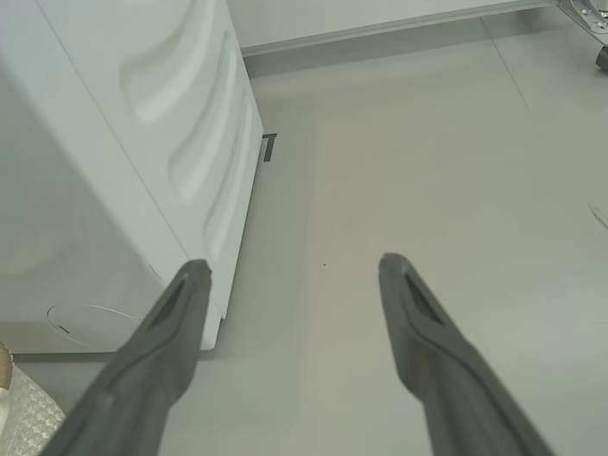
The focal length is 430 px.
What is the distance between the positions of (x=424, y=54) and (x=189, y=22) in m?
0.534

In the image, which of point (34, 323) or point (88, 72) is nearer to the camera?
point (88, 72)

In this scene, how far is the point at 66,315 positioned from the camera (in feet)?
1.408

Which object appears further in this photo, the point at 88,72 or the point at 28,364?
the point at 28,364

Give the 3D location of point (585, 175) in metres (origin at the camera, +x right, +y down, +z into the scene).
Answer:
(0.370, -0.069, 0.562)

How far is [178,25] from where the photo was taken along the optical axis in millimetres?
427

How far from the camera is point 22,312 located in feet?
1.407

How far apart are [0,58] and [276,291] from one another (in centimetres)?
38.6

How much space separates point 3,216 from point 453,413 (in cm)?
35.2

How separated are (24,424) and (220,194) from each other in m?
0.298

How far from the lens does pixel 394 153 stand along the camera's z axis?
0.663 metres

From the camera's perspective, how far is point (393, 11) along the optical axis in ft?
2.521

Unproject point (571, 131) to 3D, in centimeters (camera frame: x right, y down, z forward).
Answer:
(39.0, -14.1, 62.1)

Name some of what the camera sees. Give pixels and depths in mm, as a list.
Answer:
- washing machine [46, 121]: 250 mm

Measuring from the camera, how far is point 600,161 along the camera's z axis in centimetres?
57.2

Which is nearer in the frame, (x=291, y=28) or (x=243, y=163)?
(x=243, y=163)

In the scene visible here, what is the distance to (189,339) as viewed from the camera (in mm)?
89

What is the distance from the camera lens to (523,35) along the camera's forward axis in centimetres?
80.4
